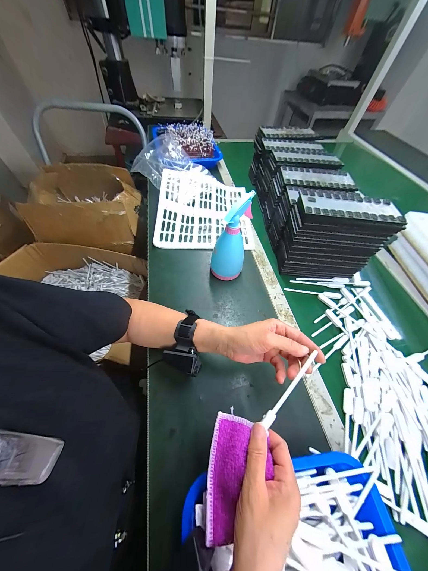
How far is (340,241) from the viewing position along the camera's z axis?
410mm

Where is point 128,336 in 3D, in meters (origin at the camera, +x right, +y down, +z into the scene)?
(-0.163, 0.098, 0.349)

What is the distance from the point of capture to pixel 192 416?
32.2cm

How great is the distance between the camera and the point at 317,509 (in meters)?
0.250

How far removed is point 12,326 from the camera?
166 millimetres

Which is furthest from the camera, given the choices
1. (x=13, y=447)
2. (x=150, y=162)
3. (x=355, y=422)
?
(x=150, y=162)

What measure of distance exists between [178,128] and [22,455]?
1048 mm

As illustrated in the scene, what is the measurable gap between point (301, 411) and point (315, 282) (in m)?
0.313

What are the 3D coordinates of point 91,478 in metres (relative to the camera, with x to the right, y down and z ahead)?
(-0.130, 0.205, 0.194)

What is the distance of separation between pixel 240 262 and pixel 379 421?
0.397 m

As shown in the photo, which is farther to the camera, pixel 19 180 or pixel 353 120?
pixel 19 180

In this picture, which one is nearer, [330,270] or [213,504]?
[213,504]

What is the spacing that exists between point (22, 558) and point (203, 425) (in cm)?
22.2

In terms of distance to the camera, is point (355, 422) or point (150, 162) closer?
point (355, 422)

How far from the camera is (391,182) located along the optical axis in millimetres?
1021

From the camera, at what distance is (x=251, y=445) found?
0.702 ft

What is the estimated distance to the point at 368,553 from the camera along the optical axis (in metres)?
0.219

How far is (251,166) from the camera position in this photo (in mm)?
746

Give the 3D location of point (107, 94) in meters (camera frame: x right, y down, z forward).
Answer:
(-0.590, -1.062, 1.012)

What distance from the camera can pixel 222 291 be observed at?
464mm

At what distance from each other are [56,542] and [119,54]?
1.591 m

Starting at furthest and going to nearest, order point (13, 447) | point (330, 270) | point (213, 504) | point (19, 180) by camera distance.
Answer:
1. point (19, 180)
2. point (330, 270)
3. point (213, 504)
4. point (13, 447)

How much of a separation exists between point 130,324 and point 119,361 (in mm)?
260
